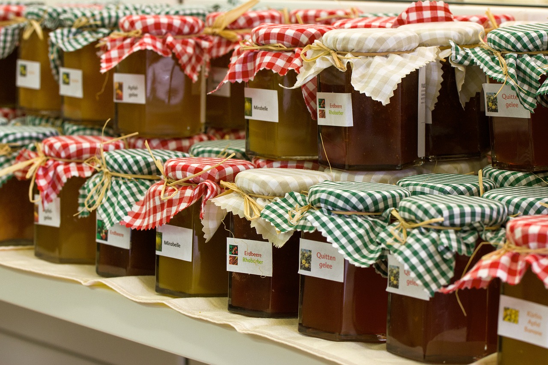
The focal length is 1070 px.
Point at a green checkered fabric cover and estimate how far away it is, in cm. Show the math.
Location: (442, 242)
Endpoints: (393, 254), (505, 206)
Size in the image = √((505 - 393)² + (254 - 206)²) = 122 px
Real size ≈ 9.1 cm
Depth = focal length · real size / size in the image = 1070 · 9.1 / 122 = 79.8 cm
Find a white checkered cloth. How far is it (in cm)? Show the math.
Location: (268, 189)
Endpoints: (206, 205), (323, 173)
Size in the image = √((323 - 206)² + (205 - 173)²) = 121 px
Real size ≈ 10.4 cm
Depth = focal length · real size / size in the image = 1070 · 10.4 / 121 = 92.0 cm
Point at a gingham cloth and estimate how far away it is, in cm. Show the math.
Location: (341, 225)
Endpoints: (263, 211), (389, 218)
Size in the image = √((389 - 263)² + (218 - 211)²) = 126 px
Real size ≈ 10.0 cm
Depth = focal length · real size / size in the image = 1070 · 10.0 / 126 = 84.9 cm
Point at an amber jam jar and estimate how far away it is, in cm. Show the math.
Location: (343, 304)
Endpoints: (301, 287), (385, 320)
Size in the image = √((385 - 301)² + (320 - 287)²) = 90 px
Real size ≈ 7.3 cm
Depth = focal length · real size / size in the image = 1070 · 7.3 / 90 = 86.8 cm
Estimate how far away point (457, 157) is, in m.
1.004
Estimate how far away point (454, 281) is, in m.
0.804
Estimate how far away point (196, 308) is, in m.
0.961
